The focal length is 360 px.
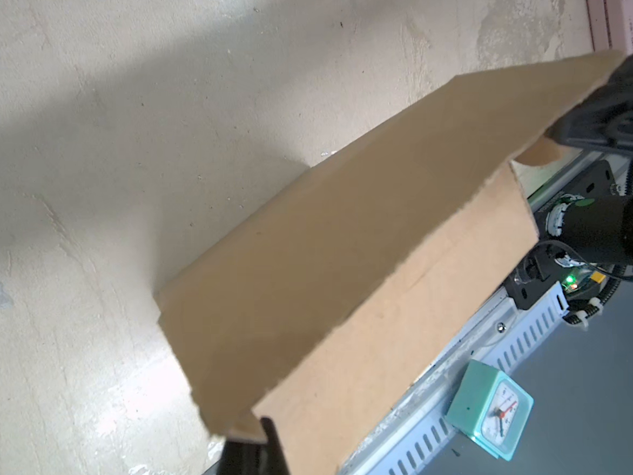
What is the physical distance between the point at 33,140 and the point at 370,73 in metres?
0.265

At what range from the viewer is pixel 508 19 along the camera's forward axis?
41.2 centimetres

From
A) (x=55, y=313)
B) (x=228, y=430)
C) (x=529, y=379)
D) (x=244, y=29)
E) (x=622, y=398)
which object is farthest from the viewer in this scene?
(x=622, y=398)

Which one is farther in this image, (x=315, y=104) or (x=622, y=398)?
(x=622, y=398)

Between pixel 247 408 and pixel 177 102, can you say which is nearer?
pixel 247 408

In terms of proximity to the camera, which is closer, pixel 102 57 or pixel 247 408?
pixel 247 408

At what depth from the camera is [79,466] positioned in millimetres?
215

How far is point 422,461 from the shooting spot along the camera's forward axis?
361 mm

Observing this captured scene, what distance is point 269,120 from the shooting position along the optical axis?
27.8cm

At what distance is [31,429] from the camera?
0.658ft

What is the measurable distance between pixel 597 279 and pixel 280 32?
43.5cm

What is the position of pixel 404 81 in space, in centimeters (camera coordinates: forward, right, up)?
(34.4, 7.4, 13.2)

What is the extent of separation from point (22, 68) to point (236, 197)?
15.6cm

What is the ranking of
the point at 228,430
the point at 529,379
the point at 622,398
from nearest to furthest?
1. the point at 228,430
2. the point at 529,379
3. the point at 622,398

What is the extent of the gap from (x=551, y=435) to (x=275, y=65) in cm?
46.4

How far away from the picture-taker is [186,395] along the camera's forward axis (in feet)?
0.820

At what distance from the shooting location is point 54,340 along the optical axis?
0.206 meters

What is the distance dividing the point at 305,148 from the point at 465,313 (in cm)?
18.1

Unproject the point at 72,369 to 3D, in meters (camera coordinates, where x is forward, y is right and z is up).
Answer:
(0.212, -0.158, -0.081)

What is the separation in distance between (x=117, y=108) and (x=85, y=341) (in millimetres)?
146

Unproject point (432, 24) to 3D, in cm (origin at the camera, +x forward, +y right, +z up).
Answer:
(36.0, 10.3, 18.6)

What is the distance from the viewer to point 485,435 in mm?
355

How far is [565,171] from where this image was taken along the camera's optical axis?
1.528 ft
